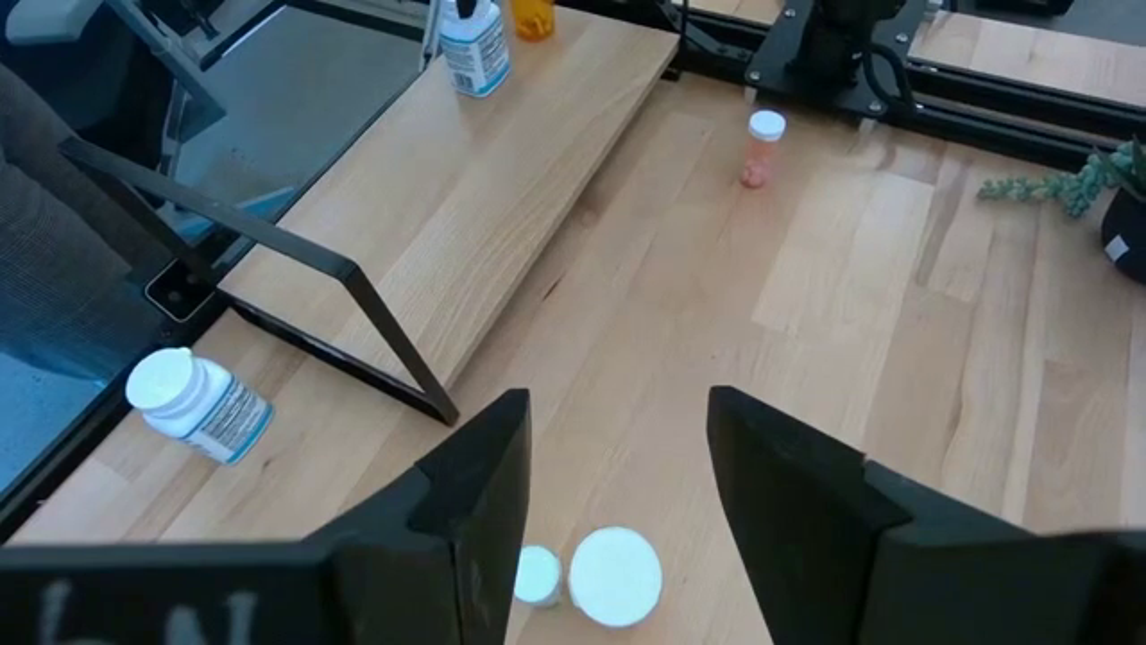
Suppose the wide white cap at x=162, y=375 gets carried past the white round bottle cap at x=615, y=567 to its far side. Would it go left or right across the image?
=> right
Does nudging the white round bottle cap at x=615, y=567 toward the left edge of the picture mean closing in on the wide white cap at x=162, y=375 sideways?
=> yes
